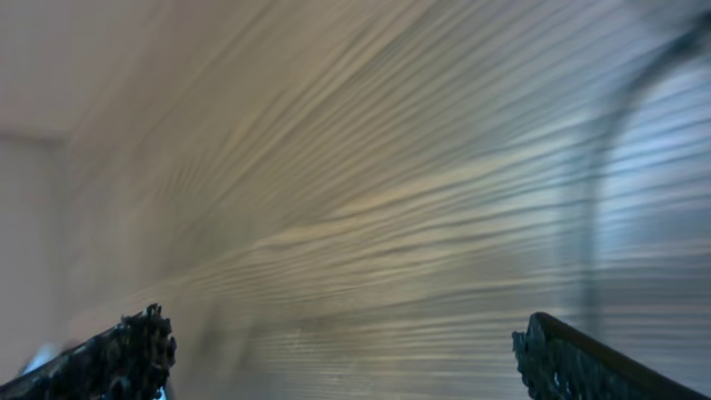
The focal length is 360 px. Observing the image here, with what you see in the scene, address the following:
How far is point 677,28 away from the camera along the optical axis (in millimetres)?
151

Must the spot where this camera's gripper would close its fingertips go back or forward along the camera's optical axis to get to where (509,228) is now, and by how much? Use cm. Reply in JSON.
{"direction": "forward", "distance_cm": 9.6}

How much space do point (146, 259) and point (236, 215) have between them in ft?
0.684

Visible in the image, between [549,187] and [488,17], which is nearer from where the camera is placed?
[549,187]

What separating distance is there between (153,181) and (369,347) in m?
0.365

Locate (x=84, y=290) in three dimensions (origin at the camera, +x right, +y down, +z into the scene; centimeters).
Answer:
(-46.5, 16.0, 62.1)

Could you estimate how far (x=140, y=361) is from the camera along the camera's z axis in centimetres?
7.9

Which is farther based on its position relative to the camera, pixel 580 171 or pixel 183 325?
pixel 183 325

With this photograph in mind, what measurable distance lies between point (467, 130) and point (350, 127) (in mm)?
87

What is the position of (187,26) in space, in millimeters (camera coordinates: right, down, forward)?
(-194, -203, 421)

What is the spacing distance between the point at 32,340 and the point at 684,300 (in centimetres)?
95.9

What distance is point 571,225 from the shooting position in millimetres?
173

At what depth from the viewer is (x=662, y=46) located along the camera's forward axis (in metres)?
0.154

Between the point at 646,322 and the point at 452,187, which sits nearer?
the point at 646,322

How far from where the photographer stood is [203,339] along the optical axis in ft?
1.226

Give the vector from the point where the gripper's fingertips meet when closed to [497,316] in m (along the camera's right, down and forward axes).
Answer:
(0.078, 0.029, 0.099)

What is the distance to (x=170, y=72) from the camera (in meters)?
0.442

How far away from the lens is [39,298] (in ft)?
2.358

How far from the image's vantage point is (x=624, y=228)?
0.161 metres

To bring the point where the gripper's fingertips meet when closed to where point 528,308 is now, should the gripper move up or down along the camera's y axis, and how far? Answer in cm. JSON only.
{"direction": "down", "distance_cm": 2.2}

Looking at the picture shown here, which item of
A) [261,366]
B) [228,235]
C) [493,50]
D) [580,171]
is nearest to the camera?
[580,171]

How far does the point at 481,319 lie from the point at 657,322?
7.6 centimetres

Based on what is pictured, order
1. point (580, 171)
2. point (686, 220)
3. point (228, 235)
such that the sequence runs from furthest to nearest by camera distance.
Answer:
point (228, 235) → point (580, 171) → point (686, 220)

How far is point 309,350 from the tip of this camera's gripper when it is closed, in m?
0.205

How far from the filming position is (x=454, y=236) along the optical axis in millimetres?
210

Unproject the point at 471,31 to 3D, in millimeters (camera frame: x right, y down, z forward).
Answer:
(69, -96, 207)

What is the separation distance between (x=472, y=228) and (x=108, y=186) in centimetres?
58.1
